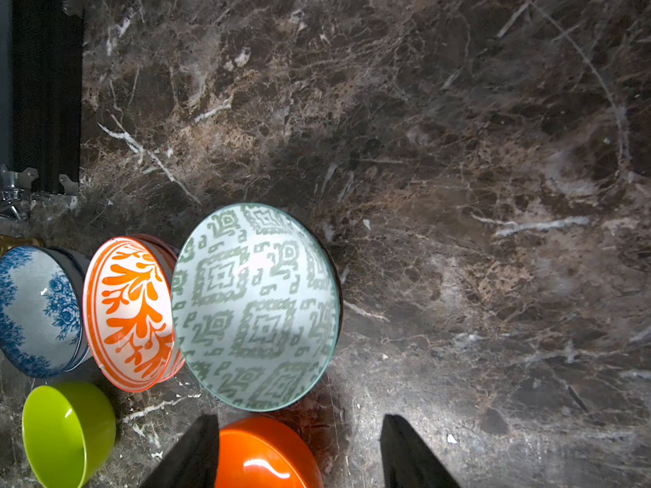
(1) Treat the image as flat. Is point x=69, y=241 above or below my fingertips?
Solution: above
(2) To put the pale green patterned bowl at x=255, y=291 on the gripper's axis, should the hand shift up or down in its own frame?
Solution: down
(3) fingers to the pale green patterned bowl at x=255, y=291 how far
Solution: about 13.9 cm
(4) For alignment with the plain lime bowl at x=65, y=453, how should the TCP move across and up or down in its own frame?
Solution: left 27.8 cm, then down 25.7 cm
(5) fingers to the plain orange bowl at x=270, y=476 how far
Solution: about 20.3 cm
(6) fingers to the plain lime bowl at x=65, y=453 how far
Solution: about 40.6 cm
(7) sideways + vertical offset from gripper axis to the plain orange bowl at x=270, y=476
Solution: left 2.4 cm, then down 18.3 cm
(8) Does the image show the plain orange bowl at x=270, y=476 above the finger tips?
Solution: no
